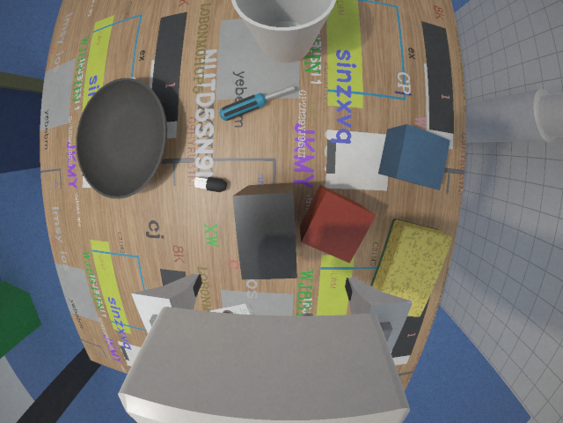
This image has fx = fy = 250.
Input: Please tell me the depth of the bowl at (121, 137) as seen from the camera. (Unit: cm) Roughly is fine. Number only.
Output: 28
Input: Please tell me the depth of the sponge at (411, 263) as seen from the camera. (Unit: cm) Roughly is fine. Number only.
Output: 26
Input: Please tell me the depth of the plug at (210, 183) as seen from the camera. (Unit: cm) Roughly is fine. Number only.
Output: 27
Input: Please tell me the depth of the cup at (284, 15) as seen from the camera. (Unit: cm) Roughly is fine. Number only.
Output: 23
